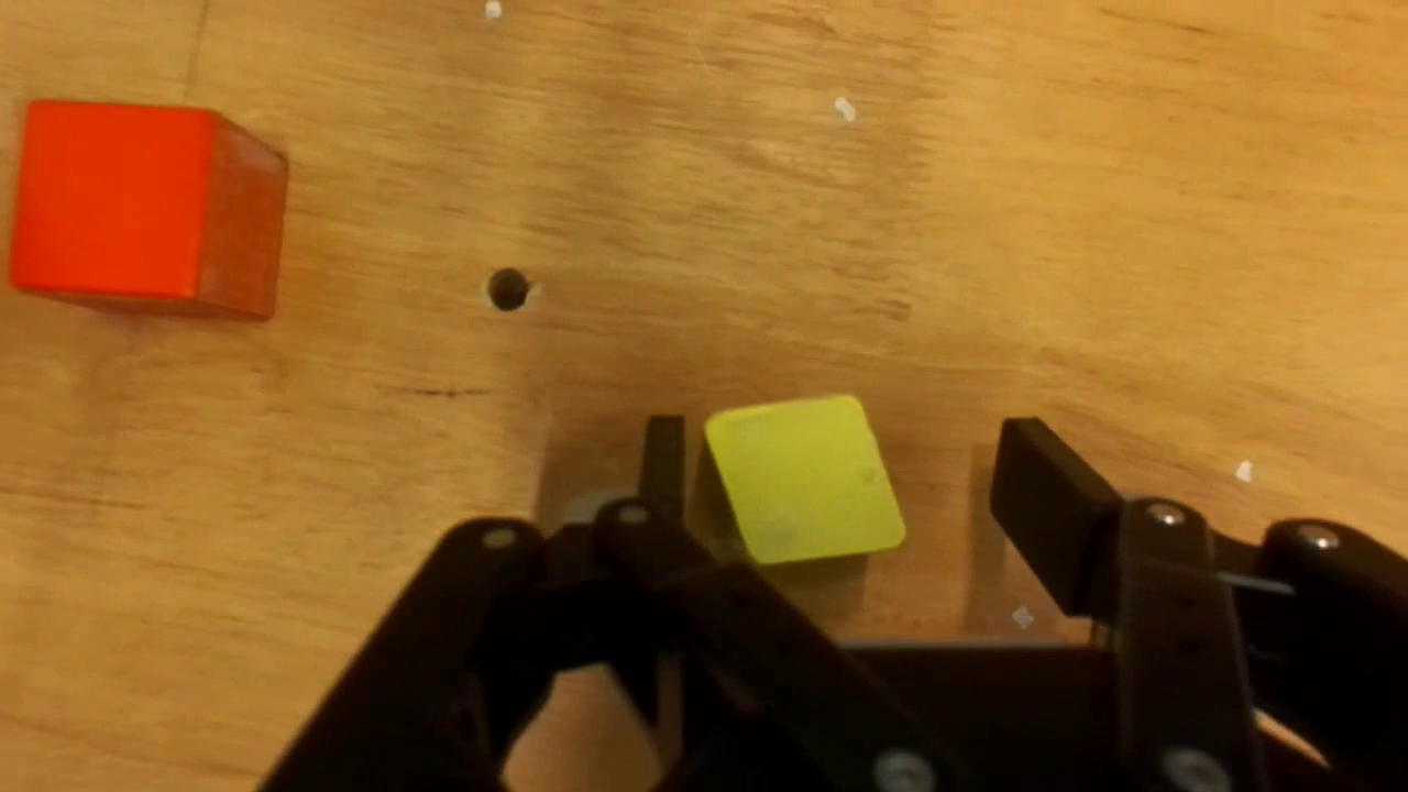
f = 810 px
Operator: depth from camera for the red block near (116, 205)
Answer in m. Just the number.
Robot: 0.172
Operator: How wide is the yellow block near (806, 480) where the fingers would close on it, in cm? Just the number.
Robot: 3.6
